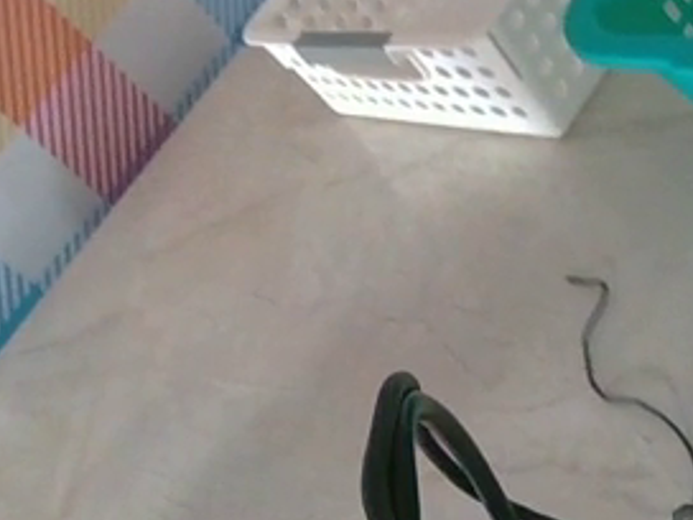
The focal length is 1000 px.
Please tell me whether pixel column 197, row 279 or pixel column 39, row 200 is farther from the camera. Of the two, pixel column 197, row 279 and pixel column 39, row 200, the farther is pixel column 39, row 200.
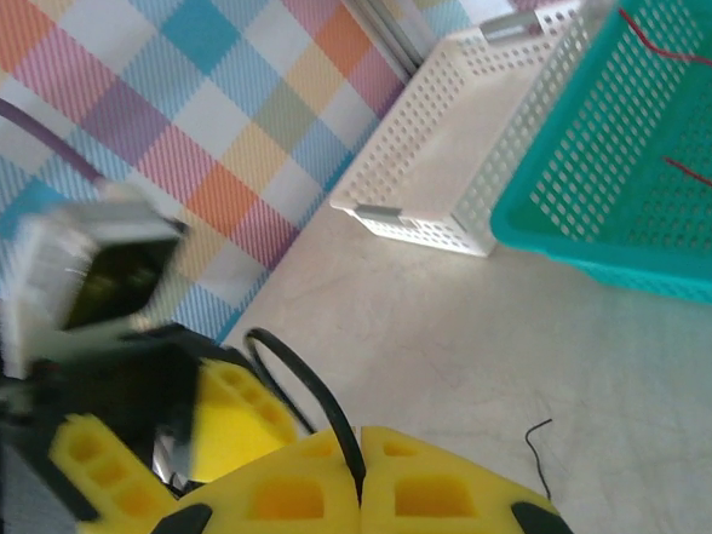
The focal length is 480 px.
Please tell me whether pixel column 457, row 313 or pixel column 350, row 137 is farther from the camera. Of the two, pixel column 457, row 313 and pixel column 350, row 137, the farther is pixel column 350, row 137.
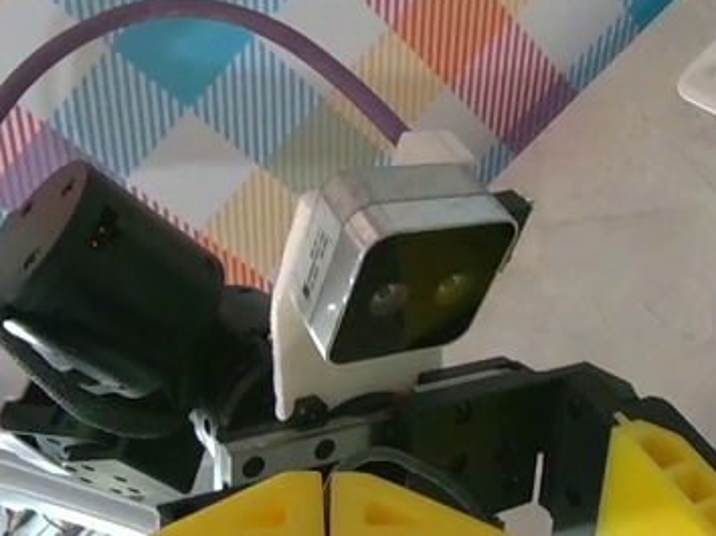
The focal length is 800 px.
Please tell me whether pixel column 39, row 401 or pixel column 528, row 193 is farther from the camera. Of the two, pixel column 39, row 401 and pixel column 528, row 193, the farther is pixel column 528, row 193.
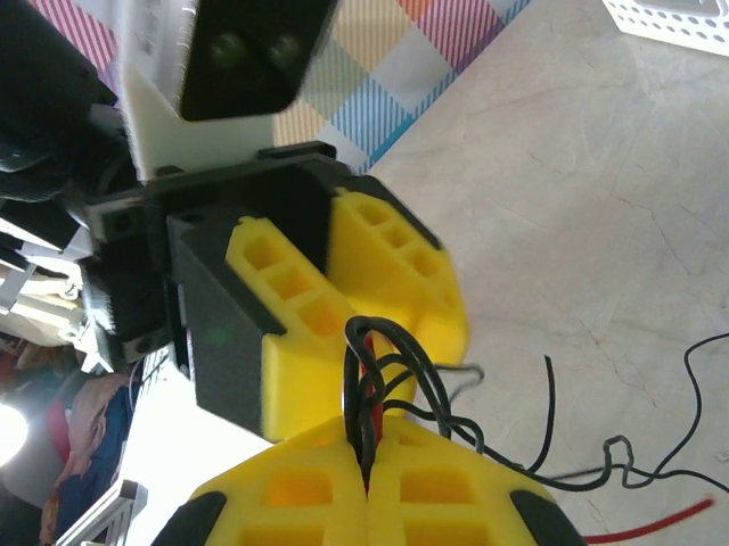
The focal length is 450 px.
Please tell me whether pixel column 327, row 160 or pixel column 472, row 160 is farther from the camera. Of the two, pixel column 327, row 160 and pixel column 472, row 160, the farther is pixel column 472, row 160.
